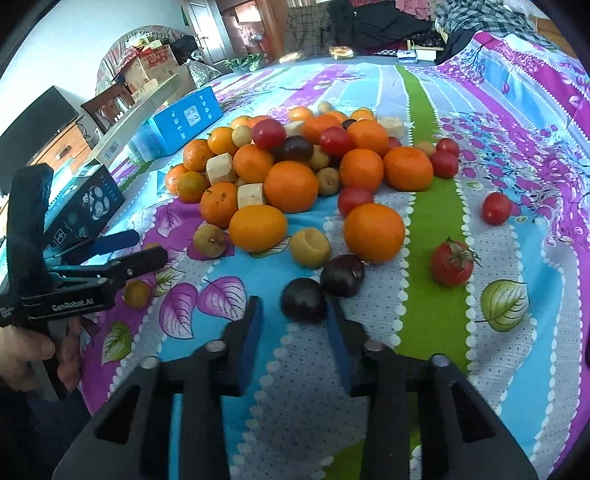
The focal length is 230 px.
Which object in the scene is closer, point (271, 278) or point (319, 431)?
point (319, 431)

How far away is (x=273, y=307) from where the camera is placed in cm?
13.1

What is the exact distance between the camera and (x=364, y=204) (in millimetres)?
129

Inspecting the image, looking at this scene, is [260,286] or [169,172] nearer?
[260,286]

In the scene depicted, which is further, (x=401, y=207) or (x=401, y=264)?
(x=401, y=207)

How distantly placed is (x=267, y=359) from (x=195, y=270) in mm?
94

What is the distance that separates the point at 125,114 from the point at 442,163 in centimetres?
51.7

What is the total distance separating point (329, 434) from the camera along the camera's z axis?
0.077 metres

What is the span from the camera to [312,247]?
0.138m

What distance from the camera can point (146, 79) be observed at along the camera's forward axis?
1080 millimetres

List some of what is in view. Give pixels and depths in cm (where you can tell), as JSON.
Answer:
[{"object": "stemmed tomato", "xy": [452, 261], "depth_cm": 10.5}, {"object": "dark plum", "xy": [304, 300], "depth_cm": 11.6}, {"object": "blue box", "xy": [184, 122], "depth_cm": 34.0}, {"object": "dark box", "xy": [85, 206]}]

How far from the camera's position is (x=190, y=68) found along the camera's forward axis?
1370 millimetres

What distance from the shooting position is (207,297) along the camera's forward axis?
5.68 inches

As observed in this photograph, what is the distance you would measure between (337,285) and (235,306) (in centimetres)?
6.4

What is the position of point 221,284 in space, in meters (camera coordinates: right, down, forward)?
(-0.051, 0.027, 0.150)

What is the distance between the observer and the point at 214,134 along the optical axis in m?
0.207

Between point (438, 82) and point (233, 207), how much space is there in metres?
0.609

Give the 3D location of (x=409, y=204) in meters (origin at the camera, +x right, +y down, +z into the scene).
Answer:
(0.088, -0.032, 0.157)
